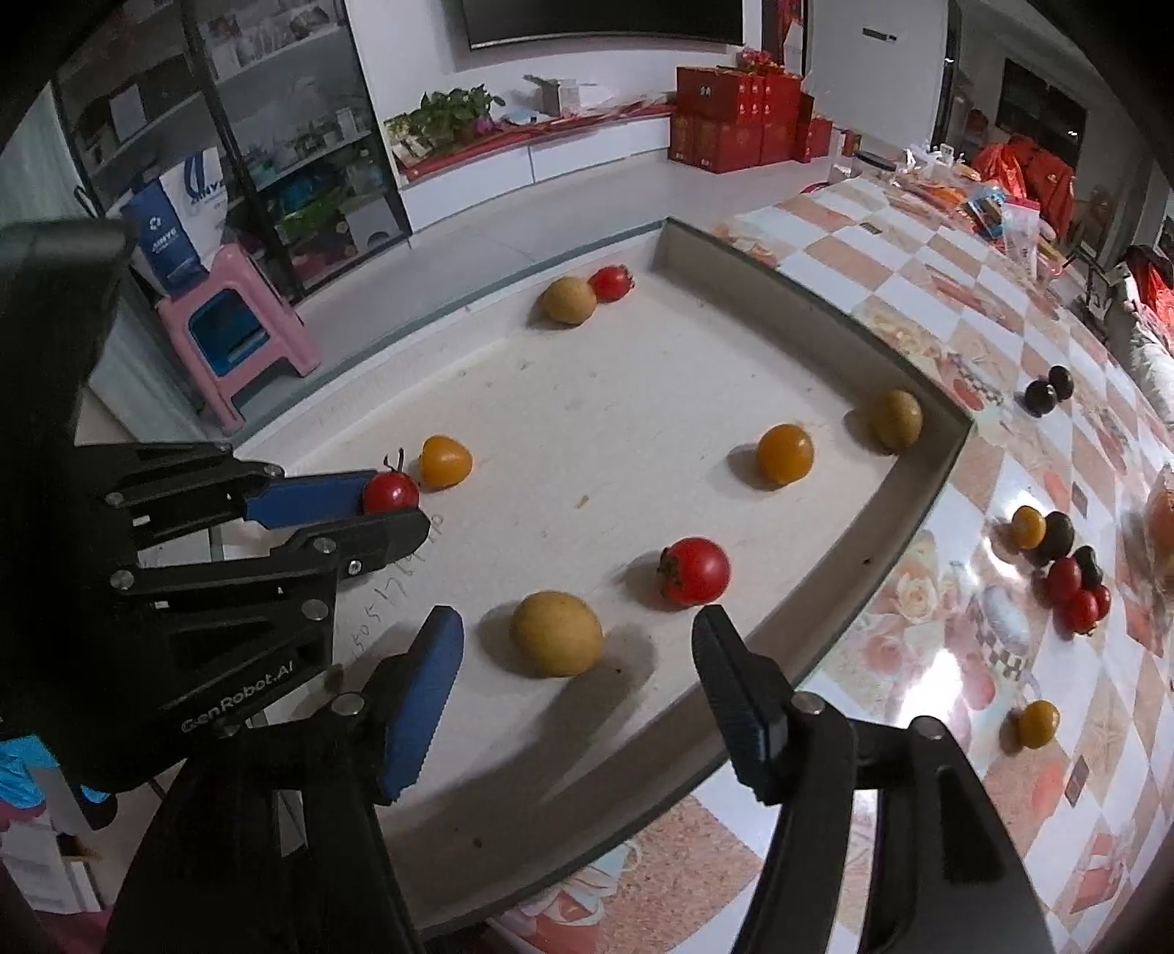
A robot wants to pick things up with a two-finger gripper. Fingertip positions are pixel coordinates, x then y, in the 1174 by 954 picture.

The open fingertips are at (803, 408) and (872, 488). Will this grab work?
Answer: No

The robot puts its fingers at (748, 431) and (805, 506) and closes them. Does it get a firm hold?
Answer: Yes

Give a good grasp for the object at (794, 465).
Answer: [[732, 439], [827, 492]]

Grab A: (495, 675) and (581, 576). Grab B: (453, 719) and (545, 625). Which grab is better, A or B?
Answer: A

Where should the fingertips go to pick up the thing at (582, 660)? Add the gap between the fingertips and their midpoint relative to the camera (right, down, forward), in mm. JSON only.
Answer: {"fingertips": [[490, 667], [629, 612]], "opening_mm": 48, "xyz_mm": [-5, 44, 137]}

